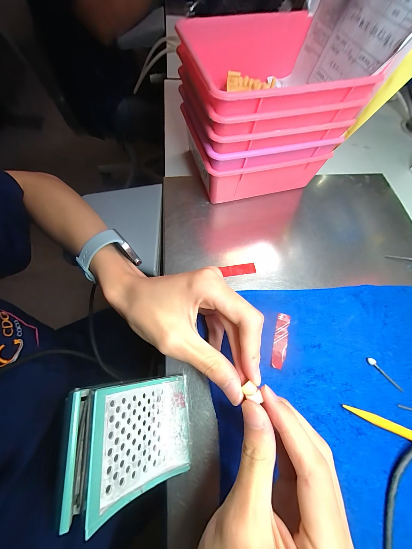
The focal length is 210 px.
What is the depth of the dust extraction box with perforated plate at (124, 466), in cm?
16.6
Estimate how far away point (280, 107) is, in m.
0.208
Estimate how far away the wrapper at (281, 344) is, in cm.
22.7
